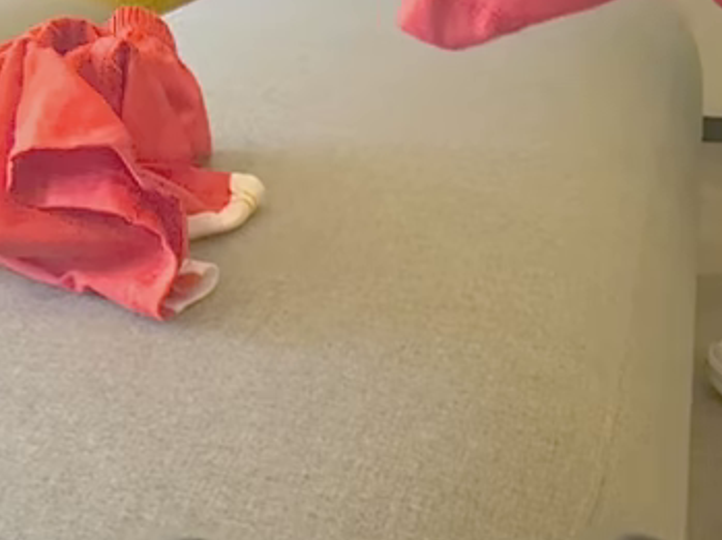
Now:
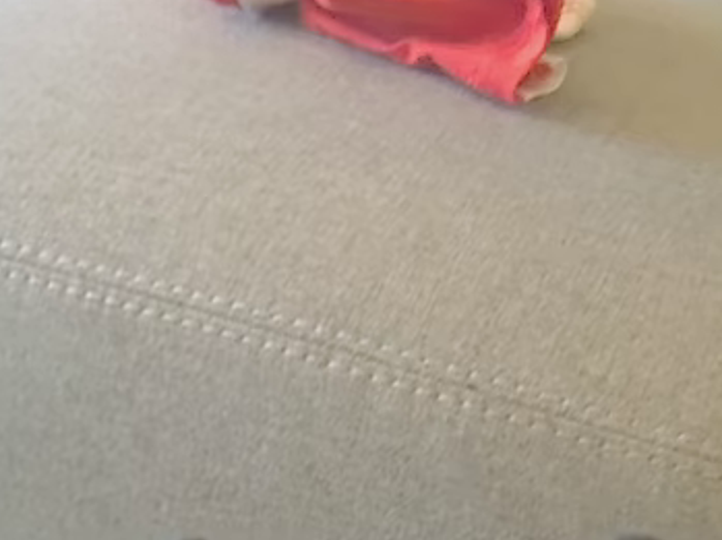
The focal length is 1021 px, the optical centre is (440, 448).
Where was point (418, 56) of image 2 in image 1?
[82, 286]
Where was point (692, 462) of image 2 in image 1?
out of view
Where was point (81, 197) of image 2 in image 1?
out of view
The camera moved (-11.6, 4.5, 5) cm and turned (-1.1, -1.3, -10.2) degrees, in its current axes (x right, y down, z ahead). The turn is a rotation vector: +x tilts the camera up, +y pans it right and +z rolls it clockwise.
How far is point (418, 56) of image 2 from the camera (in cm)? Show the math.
In image 1: (82, 286)
Lens distortion: small
With the camera's turn undone = (82, 286) rotated by (1.1, 1.3, 10.2) degrees = (142, 209)
Disparity in x = 142 - 418 = -276 px
Pixels from centre = 142 - 440 = -298 px
Depth = (focal length * move right - pixels from centre * move ahead) / disparity = (1021 * (-11.6) - (-298) * 5) / (-276) = (-11843.6 - (-1490)) / (-276) = -10353.6 / (-276) = 37.5 cm
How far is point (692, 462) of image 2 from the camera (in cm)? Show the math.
In image 1: out of view, so can't triangulate
Depth ~ 26.9 cm
